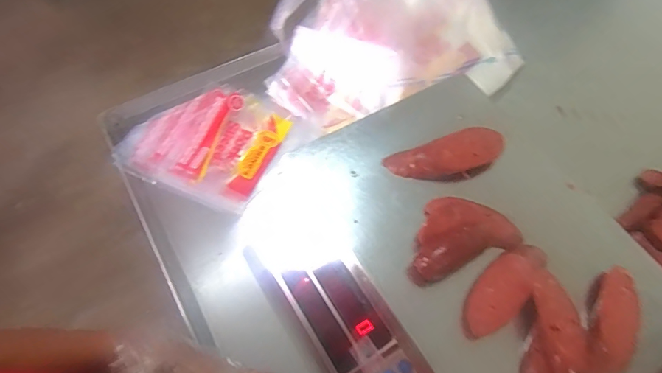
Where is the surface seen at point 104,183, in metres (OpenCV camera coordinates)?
(-0.823, -0.012, 1.492)

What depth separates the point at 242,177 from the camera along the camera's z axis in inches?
21.35

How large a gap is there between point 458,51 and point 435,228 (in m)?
0.361

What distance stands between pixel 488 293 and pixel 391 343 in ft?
0.317

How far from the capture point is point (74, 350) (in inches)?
12.49

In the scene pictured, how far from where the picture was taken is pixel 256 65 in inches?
25.36

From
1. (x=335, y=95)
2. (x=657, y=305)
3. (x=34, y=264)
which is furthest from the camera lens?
(x=34, y=264)

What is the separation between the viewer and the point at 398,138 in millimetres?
447

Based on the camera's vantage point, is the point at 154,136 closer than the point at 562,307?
No

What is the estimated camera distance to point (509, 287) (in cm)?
35.8

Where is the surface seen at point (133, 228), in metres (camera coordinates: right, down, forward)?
(-0.681, 0.143, 1.414)

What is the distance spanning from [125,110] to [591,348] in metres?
0.611

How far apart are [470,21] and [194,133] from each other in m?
0.455

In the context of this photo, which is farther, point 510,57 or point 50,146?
point 50,146

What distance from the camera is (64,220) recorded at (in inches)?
55.61

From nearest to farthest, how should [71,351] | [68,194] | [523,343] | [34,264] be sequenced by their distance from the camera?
[71,351], [523,343], [34,264], [68,194]

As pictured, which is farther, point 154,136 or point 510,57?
point 510,57

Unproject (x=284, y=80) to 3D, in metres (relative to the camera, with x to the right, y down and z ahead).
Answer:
(-0.066, -0.152, 0.589)

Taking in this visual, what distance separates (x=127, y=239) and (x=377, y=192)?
122.0 cm

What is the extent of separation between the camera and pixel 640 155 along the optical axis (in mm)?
628

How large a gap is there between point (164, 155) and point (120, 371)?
313 millimetres

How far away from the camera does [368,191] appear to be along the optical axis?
423mm

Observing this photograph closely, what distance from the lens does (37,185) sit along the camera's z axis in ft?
4.812
